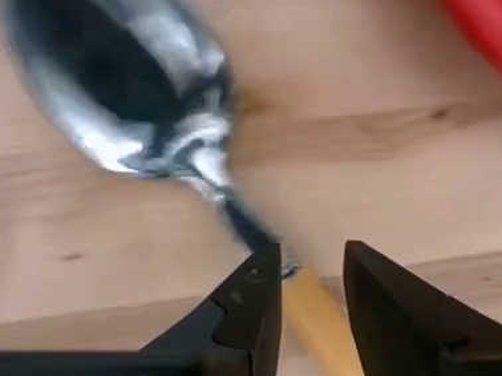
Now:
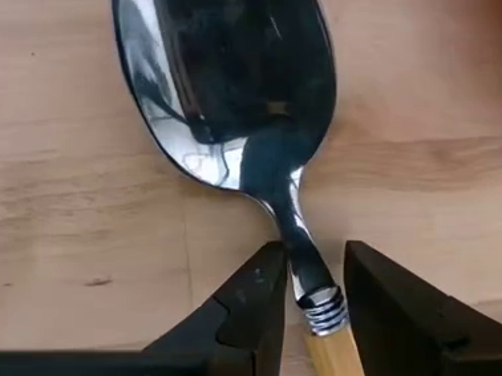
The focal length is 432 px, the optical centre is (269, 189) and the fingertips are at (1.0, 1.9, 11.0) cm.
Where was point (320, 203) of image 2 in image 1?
[257, 176]
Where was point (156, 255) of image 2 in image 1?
[119, 231]
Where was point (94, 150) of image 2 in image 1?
[56, 144]
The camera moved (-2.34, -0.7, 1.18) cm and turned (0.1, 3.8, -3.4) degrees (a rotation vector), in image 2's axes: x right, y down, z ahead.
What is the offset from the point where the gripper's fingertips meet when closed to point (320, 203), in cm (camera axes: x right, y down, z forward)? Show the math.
Same point in image 1: (257, 176)
Lens distortion: small
Without the rotation = (257, 176) rotated by (-0.1, -3.8, 3.4) degrees = (229, 175)
Disparity in x = 229 - 320 = -91 px
Pixels from centre = 229 - 269 = -40 px
Depth = (focal length · move right - pixels from centre · move ahead) / disparity = (432 · (-2.34) - (-40) · 1.18) / (-91) = (-1010.88 - (-47.2)) / (-91) = -963.68 / (-91) = 10.6 cm
Right of the camera = (x - centre x) · depth / focal length = (320 - 269) · 10.6 / 432 = 1.3 cm
Down from the camera = (y - centre y) · depth / focal length = (203 - 189) · 10.6 / 432 = 0.3 cm
Offset = (right, down, depth) - fingertips = (1.3, 0.3, 10.6) - (1.0, 1.9, 11.0) = (0.3, -1.6, -0.4) cm
Between the fingers? maybe
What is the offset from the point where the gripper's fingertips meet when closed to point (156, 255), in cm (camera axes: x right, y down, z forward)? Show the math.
Same point in image 1: (119, 231)
Lens distortion: small
Without the rotation = (119, 231) rotated by (-0.1, -3.8, 3.4) degrees = (84, 223)
Disparity in x = 84 - 156 = -72 px
Pixels from centre = 84 - 269 = -185 px
Depth = (focal length · move right - pixels from centre · move ahead) / disparity = (432 · (-2.34) - (-185) · 1.18) / (-72) = (-1010.88 - (-218.3)) / (-72) = -792.58 / (-72) = 11.0 cm
Right of the camera = (x - centre x) · depth / focal length = (156 - 269) · 11.0 / 432 = -2.9 cm
Down from the camera = (y - centre y) · depth / focal length = (255 - 189) · 11.0 / 432 = 1.7 cm
Offset = (right, down, depth) - fingertips = (-2.9, 1.7, 11.0) - (1.0, 1.9, 11.0) = (-3.9, -0.2, 0.0) cm
Between the fingers? maybe
